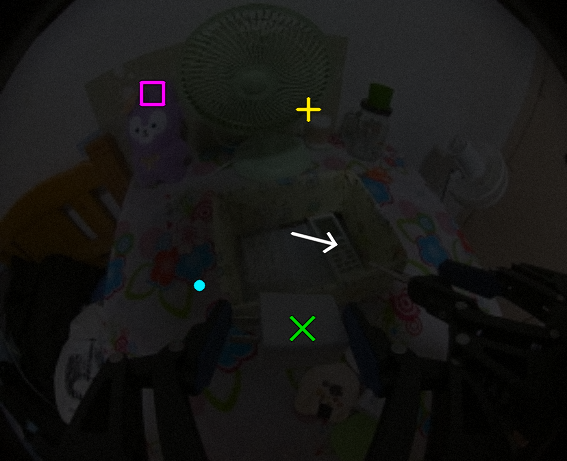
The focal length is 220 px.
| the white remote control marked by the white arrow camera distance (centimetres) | 30.2 |
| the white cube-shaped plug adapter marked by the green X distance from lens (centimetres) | 10.3 |
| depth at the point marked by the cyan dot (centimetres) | 29.4 |
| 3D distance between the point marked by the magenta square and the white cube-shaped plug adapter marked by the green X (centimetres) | 48.3 |
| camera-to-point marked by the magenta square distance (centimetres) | 29.3 |
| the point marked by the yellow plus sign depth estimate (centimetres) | 27.6 |
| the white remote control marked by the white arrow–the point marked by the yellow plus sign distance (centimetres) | 20.8 |
